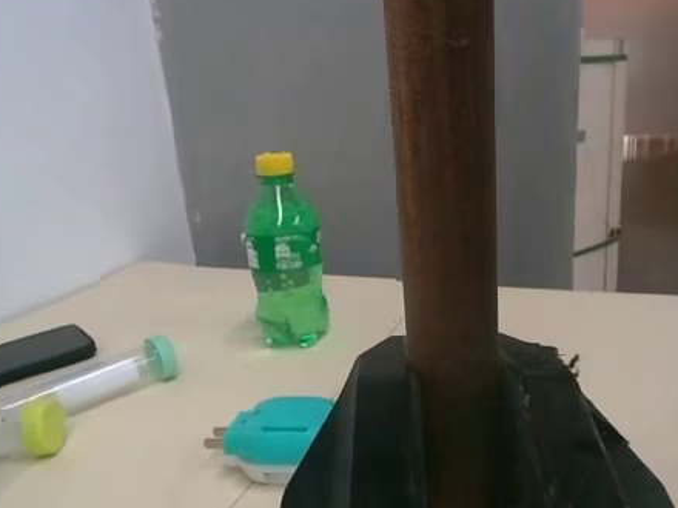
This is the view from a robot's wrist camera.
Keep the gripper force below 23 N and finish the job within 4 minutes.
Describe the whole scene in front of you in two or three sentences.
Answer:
A pale tabletop holds several items, with grey and white surfaces behind it. A brown pole with black material around its base stands up in the foreground. The other items include a plastic bottle, a device with plug prongs, clear tubes with coloured caps and a dark object at the left edge.
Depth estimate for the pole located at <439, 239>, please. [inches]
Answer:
2.9 in
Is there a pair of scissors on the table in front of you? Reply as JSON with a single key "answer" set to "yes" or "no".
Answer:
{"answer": "no"}
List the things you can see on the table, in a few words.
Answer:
Green bottle, teal-and-white plug device, clear tubes, black object
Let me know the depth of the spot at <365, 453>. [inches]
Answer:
2.6 in
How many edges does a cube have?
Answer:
A cube has 12 edges.
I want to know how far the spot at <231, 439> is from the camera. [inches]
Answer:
14.1 in
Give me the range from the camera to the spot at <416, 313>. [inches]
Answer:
3.0 in
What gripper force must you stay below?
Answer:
You must stay below 23 N.
